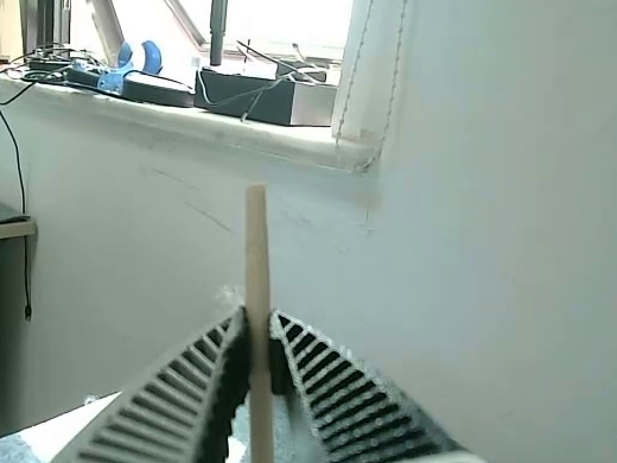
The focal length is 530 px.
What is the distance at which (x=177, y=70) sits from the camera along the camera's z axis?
3.221 ft

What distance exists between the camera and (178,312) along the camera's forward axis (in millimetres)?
793

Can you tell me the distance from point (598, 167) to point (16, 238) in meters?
1.07

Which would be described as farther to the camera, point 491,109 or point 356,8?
point 356,8

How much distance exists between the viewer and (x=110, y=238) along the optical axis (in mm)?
888

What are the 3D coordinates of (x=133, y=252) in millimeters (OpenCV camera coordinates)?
(-278, 33, 851)

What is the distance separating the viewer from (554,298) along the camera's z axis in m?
0.47

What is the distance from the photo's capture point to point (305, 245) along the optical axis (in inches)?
25.08

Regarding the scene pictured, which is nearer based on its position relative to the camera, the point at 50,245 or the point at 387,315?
the point at 387,315

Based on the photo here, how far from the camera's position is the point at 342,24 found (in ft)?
2.40

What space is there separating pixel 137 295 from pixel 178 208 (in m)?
0.18

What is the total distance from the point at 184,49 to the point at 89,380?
624mm

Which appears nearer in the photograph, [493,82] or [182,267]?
[493,82]

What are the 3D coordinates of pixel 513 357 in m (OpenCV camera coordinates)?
(0.190, 0.118, 0.502)

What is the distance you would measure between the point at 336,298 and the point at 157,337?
35.2 cm

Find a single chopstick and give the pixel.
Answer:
[255, 251]

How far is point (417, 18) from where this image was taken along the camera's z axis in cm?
52.5

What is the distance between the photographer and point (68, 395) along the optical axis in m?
1.02
